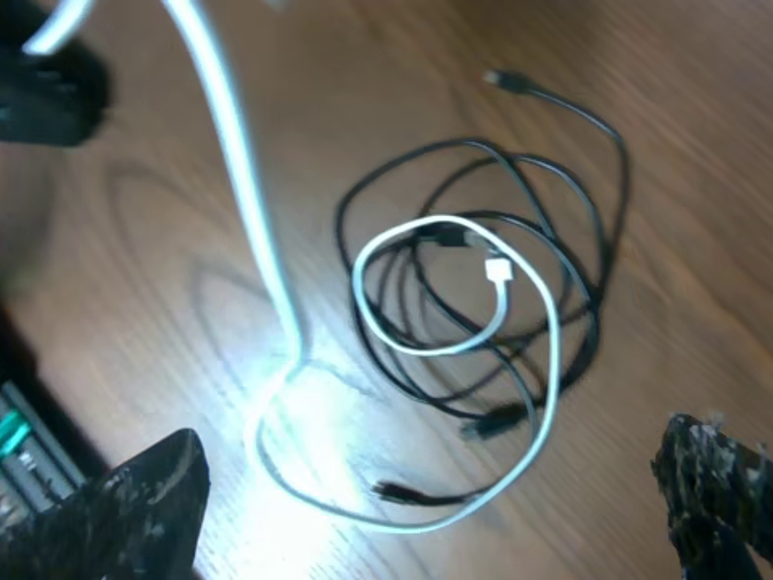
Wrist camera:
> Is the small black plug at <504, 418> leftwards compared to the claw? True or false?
False.
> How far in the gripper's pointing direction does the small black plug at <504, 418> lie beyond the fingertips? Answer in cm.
It's 20.9 cm.
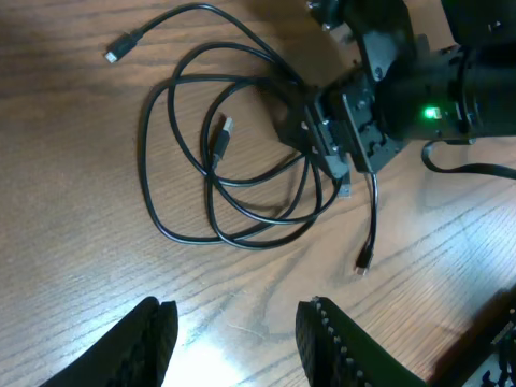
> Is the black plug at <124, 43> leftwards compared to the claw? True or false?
True.
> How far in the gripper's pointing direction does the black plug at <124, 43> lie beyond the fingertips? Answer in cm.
It's 22.0 cm.
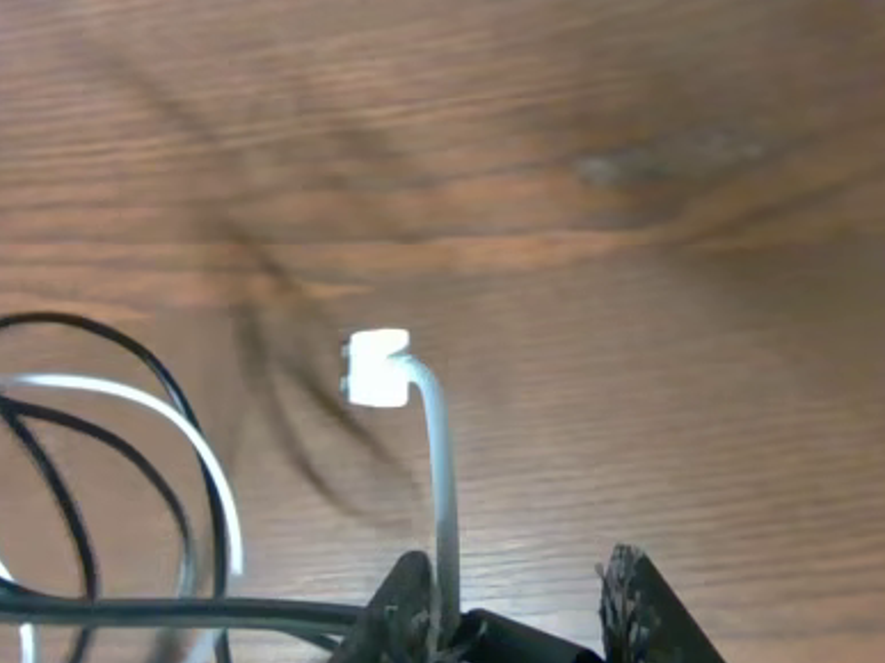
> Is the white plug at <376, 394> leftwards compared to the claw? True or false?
True.
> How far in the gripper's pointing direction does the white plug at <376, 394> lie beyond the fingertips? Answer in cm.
It's 22.3 cm.
